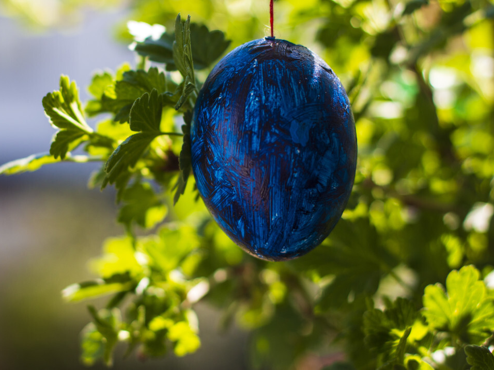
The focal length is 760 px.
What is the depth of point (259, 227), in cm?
19.8
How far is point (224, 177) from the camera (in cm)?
19.8
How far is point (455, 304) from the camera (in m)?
0.209
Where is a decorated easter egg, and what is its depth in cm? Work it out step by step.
Pixel: (274, 148)
Edges: (266, 38), (282, 259)
Apparent size = sqrt((282 - 266)^2 + (259 - 38)^2) = 222 px
Actual size ≈ 5.7 cm
Distance from the camera = focal length * actual size / apparent size = 760 * 5.7 / 222 = 19.5 cm
